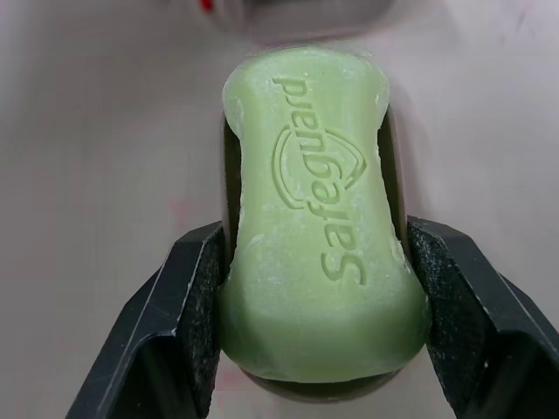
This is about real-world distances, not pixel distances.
> Please estimate how far pixel (365, 316) lies from pixel (235, 199). A rough figure will do. Don't use digits.
Five centimetres
> In terms of depth, which comes first from the camera: pixel (421, 192) or pixel (334, 36)?
Pixel (421, 192)
> How much further from the lens than pixel (317, 230) is pixel (448, 199)? A rough figure will do. Don't use digits.
Three centimetres
> From the viewpoint of this shot, is pixel (235, 199) under 4 centimetres away? Reply YES or NO.
NO
> i need the depth for pixel (246, 48)
A rough figure will do. Don't use digits.
Thirteen centimetres
> camera to pixel (365, 316) distance pls
A rough figure will do. Don't use digits.
Seven centimetres
